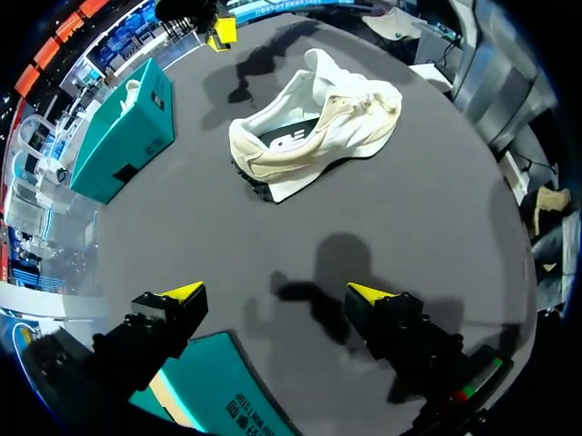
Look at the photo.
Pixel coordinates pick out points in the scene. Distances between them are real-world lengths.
Measured point to point, the point at (353,182) and the point at (268,244) are 147 mm apart.
The point at (345,123) has a depth from the camera of 197 mm.
In camera coordinates, the point at (447,236) has a depth of 207 mm.
The distance from the camera to the point at (353,182) comes out to 257 mm.
The point at (331,341) lies at roughly 208 mm from the camera.
The real-world distance between the point at (447,236) and the point at (345,123) is approximately 219 mm.
